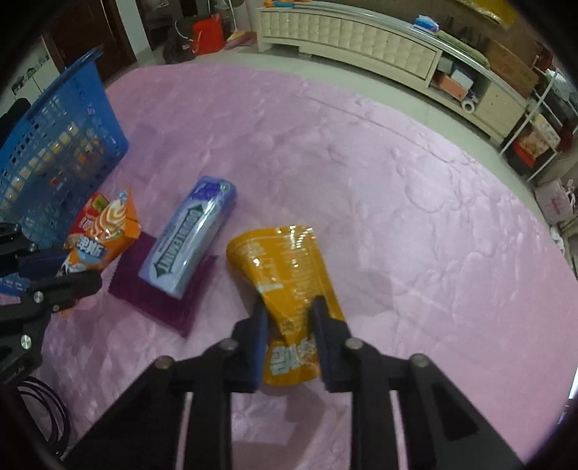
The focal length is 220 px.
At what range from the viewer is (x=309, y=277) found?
123mm

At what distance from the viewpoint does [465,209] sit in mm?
153

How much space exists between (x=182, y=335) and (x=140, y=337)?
3.6 centimetres

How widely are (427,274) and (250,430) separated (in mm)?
158

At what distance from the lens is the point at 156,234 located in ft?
0.48

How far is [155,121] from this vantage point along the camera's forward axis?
0.20m

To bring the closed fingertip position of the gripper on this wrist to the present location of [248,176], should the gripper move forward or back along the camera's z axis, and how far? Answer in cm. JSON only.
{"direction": "forward", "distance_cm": 3.6}

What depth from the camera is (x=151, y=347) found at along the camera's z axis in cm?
11.7

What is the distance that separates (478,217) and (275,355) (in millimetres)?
207

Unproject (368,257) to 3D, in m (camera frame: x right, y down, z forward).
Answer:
(0.052, 0.008, 0.140)

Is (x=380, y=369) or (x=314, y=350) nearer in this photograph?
(x=380, y=369)

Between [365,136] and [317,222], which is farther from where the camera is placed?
[365,136]

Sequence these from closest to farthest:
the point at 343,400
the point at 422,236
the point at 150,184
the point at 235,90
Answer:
the point at 343,400 < the point at 422,236 < the point at 150,184 < the point at 235,90

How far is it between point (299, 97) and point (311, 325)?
22.7 cm

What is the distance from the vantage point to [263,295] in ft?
0.37

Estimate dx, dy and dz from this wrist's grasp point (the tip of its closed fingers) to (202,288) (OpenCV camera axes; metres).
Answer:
(-0.058, -0.008, 0.004)

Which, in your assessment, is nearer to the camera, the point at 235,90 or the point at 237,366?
the point at 237,366

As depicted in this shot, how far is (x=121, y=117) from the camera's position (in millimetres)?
218

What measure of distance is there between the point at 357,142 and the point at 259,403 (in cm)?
21.6

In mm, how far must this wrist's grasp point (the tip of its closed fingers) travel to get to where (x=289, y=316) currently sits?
18

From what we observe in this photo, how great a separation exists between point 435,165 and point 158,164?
10.54 inches

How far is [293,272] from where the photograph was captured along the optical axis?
0.12 meters

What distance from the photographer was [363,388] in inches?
2.16

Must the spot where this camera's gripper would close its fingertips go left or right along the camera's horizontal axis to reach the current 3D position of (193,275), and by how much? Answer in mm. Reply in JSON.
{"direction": "left", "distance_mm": 64}

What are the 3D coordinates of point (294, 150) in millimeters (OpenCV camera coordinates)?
(4, -80, 174)

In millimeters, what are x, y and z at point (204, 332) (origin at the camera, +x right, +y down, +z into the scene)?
(-54, 54, 123)

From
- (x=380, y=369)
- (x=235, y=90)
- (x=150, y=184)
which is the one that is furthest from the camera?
(x=235, y=90)
